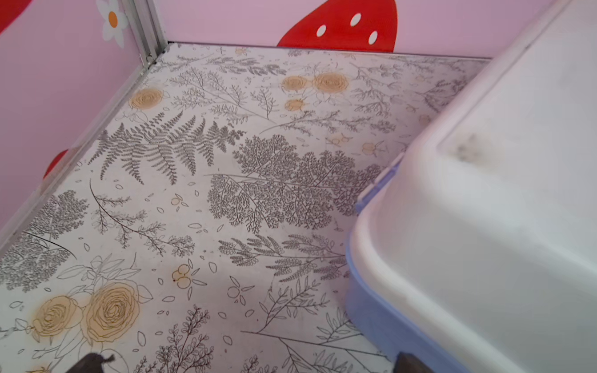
| further back: the surface at (354,231) or the surface at (154,230) | The surface at (154,230) |
| depth to the surface at (316,198) | 25 centimeters |
| est. distance the surface at (154,230) to the surface at (110,17) | 32 centimeters |
| sensor-to-surface at (176,107) distance | 33 centimeters |
